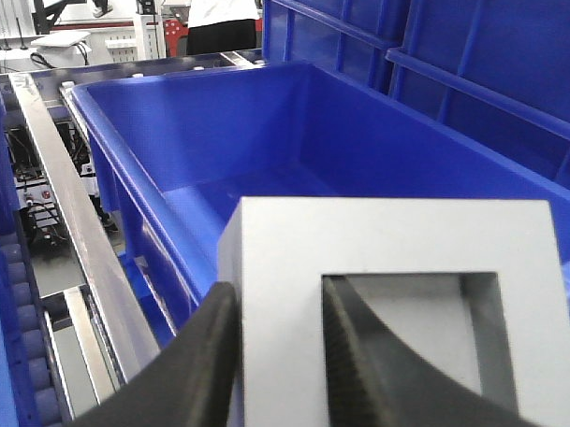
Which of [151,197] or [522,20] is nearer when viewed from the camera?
[151,197]

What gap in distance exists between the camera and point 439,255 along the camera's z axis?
0.121 meters

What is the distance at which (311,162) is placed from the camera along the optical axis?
72.0cm

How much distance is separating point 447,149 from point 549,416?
42.0cm

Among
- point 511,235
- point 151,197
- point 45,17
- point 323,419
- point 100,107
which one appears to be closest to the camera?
point 323,419

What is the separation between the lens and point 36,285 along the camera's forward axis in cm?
52.5

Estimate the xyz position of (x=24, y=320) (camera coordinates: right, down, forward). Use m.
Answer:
(-0.258, 0.106, 0.460)

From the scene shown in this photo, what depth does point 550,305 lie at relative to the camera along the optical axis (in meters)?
0.125

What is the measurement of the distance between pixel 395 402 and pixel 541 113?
0.601m

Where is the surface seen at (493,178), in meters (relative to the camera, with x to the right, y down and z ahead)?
(0.209, -0.035, 0.470)

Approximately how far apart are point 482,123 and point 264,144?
310mm

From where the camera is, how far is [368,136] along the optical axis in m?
0.602

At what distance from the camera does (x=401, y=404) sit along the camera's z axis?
68mm

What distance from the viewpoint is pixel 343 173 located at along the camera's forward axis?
0.661 metres

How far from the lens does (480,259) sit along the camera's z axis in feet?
0.405

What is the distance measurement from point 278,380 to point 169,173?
1.828ft

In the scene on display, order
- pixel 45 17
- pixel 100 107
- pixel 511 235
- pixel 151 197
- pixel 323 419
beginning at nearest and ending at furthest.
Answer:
1. pixel 323 419
2. pixel 511 235
3. pixel 151 197
4. pixel 100 107
5. pixel 45 17

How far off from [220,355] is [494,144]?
0.638m

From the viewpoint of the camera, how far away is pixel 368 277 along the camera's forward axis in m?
0.123

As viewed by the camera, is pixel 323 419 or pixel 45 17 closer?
pixel 323 419

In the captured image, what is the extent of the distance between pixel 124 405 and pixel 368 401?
0.125 feet

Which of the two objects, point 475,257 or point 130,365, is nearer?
point 475,257

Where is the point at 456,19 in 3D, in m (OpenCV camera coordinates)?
(0.237, -0.270, 0.637)
